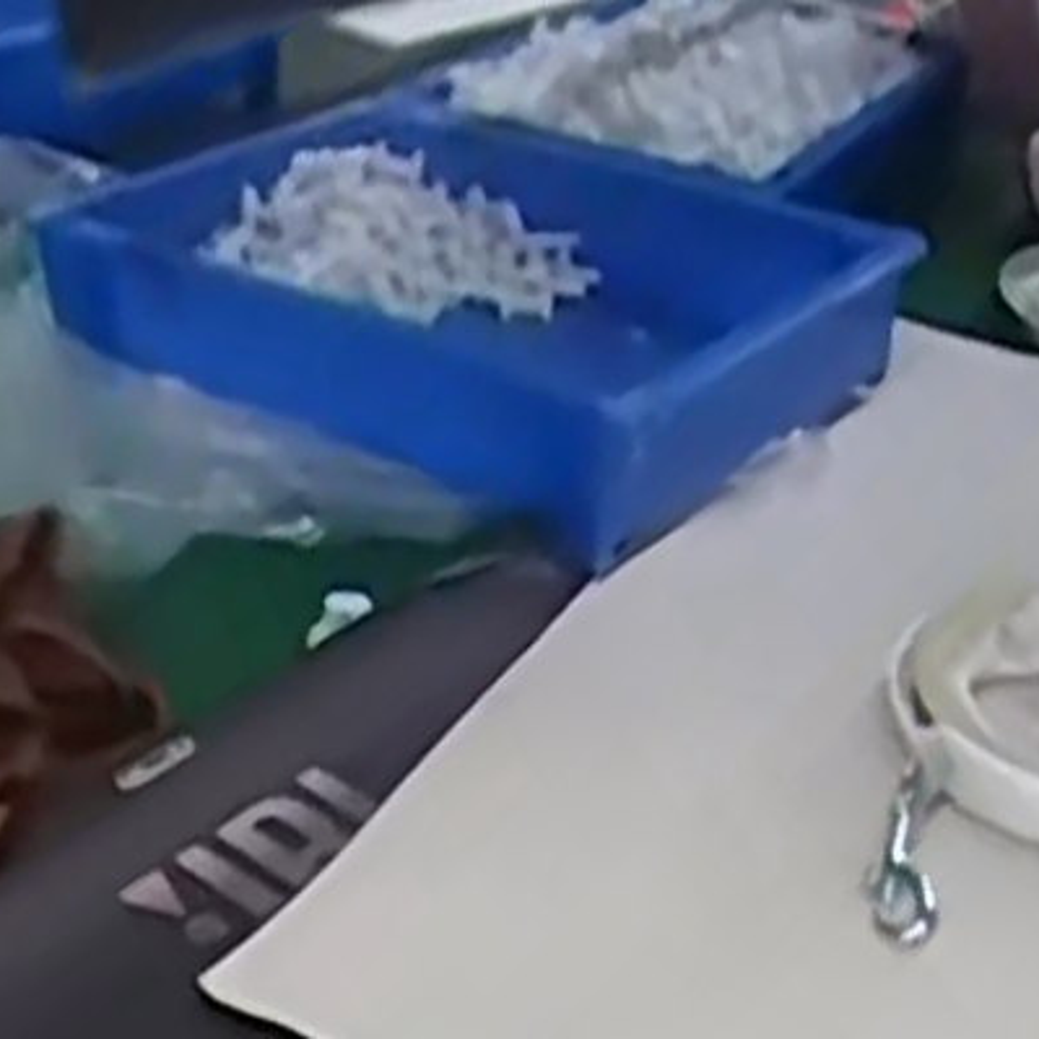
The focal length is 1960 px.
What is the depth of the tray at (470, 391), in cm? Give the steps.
Edges: (51, 218), (828, 419)
Physical size ≈ 32.0 cm
Size in pixels = sqrt((828 - 51)^2 + (419 - 218)^2) = 803 px
Distance from the camera = focal length * physical size / size in pixels = 1960 * 32.0 / 803 = 78.1 cm
